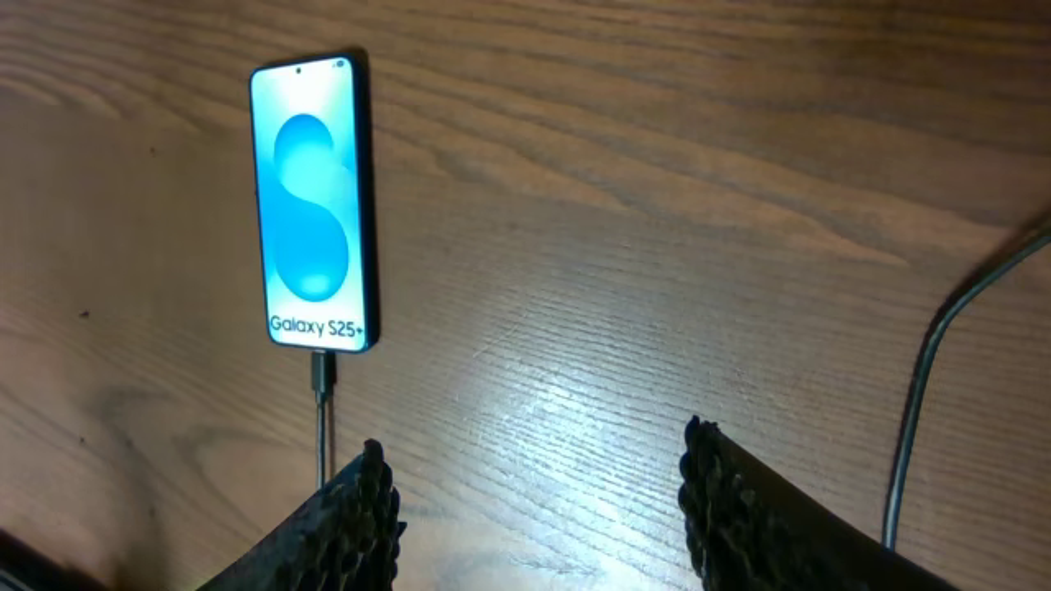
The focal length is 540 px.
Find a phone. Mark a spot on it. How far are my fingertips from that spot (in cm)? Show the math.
Where the fingertips would meet: pixel (519, 488), depth ≈ 9.5 cm
Phone: pixel (312, 128), depth ≈ 28.0 cm
Forward = object depth - fingertip depth = 28.0 - 9.5 = 18.5 cm
Right of the fingertips ≈ -10.9 cm
Down from the fingertips ≈ -12.1 cm
Total distance = sqrt(forward^2 + right^2 + down^2) = sqrt(18.5^2 + (-10.9)^2 + (-12.1)^2) = 24.6 cm
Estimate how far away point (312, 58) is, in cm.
27.4
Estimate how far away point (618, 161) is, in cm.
23.5
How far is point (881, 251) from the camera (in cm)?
20.4
